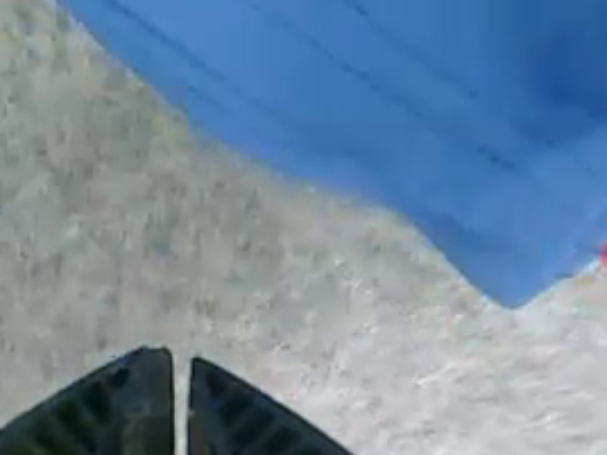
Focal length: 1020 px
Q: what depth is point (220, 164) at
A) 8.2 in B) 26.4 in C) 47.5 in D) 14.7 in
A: A
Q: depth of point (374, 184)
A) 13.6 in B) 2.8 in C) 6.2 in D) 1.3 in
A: C
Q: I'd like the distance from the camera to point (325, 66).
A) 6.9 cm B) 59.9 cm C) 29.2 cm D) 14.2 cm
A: D
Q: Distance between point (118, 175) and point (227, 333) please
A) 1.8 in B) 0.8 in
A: A
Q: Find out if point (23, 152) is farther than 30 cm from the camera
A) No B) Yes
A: A
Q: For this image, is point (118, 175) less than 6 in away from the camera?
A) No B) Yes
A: A
